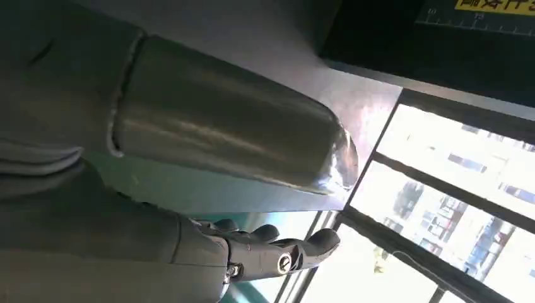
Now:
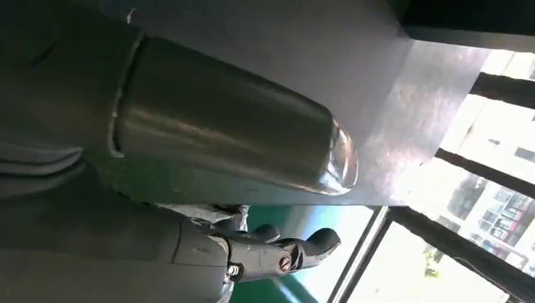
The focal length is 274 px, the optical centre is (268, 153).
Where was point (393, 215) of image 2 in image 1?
[343, 218]
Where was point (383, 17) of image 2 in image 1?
[302, 51]
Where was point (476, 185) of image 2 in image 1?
[416, 188]
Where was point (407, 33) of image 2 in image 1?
[326, 64]
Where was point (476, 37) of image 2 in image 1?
[372, 73]
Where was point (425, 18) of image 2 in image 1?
[336, 54]
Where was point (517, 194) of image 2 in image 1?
[448, 196]
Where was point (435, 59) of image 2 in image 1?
[359, 82]
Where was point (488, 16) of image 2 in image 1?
[378, 58]
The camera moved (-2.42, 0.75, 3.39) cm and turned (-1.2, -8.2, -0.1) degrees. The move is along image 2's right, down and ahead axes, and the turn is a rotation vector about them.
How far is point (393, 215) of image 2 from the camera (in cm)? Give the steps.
Match in image 1: (343, 218)
Lens distortion: small
Corrected for the turn = (343, 218) rotated by (1.2, 8.2, 0.1) degrees = (387, 215)
Parallax in x = 387 - 393 = -6 px, too small to triangulate
Depth ≈ 195.6 cm
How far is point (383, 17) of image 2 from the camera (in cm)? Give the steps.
Match in image 1: (302, 51)
Lens distortion: small
Corrected for the turn = (302, 51) rotated by (1.2, 8.2, 0.1) degrees = (343, 41)
Parallax in x = 343 - 383 = -40 px
Pixels from centre = 343 - 268 = 75 px
Depth = (focal length * move right - pixels from centre * move ahead) / parallax = (274 * (-2.42) - 75 * 3.39) / (-40) = (-663.08 - 254.25) / (-40) = -917.33 / (-40) = 22.9 cm
